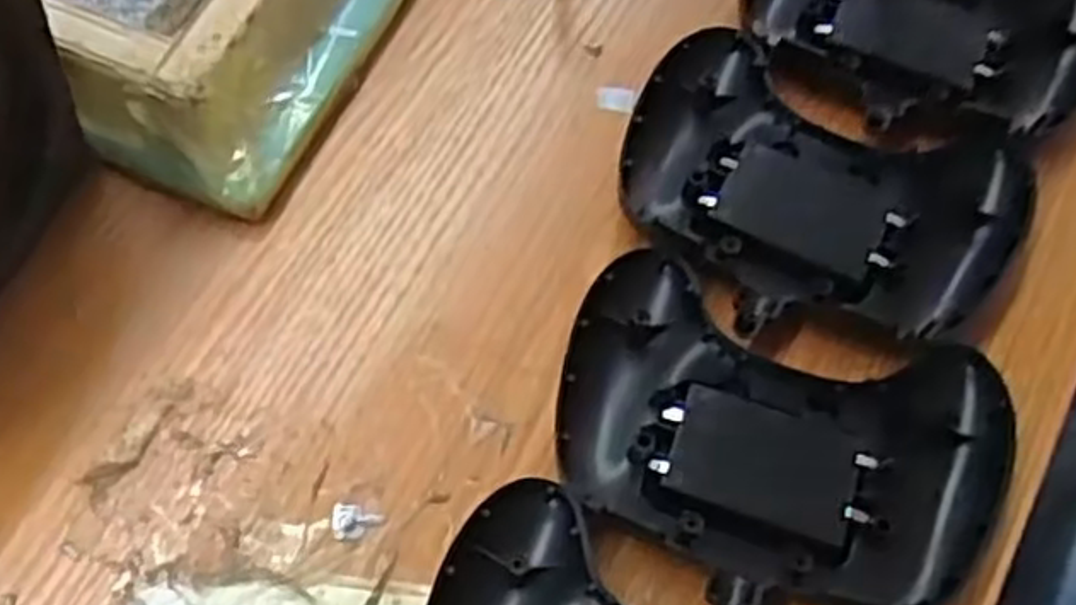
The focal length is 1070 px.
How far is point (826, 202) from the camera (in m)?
0.333
